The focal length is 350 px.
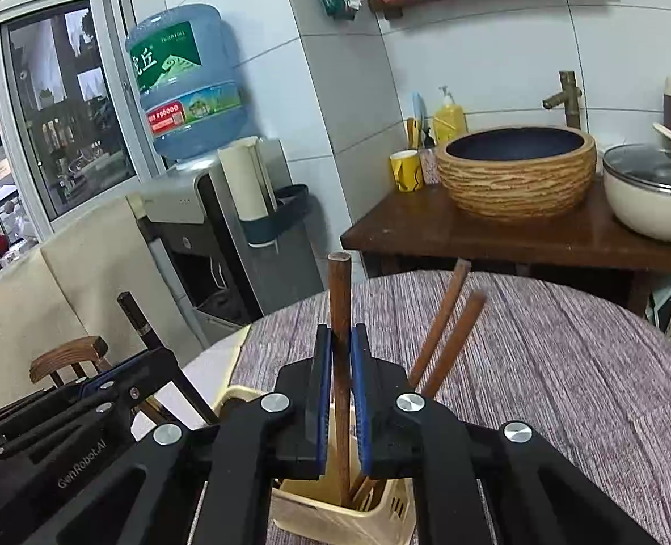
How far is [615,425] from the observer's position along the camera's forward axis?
0.246 meters

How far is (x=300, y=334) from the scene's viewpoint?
538mm

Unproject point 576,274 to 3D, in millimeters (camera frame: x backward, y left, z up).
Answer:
(-573, -476, -13)

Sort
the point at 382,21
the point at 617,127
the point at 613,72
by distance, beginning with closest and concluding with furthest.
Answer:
1. the point at 613,72
2. the point at 617,127
3. the point at 382,21

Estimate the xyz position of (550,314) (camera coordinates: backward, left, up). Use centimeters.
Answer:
(-41.6, -29.6, -6.3)

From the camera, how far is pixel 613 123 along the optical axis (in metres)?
0.662

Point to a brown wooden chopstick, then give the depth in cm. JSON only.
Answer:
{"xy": [340, 300], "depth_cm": 11.4}

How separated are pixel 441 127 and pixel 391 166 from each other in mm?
191

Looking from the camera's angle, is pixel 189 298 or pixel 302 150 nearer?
pixel 302 150

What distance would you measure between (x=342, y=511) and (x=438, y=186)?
92.7 cm

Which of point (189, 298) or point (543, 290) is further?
point (189, 298)

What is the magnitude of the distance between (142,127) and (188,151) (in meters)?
0.288

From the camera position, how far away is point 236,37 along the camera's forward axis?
2.399ft

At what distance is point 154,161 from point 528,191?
100.3 cm

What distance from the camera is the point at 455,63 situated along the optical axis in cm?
83.9

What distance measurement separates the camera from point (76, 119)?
75.4cm

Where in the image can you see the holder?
(345, 522)

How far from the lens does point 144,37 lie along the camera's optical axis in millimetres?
578

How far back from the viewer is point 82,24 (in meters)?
0.650
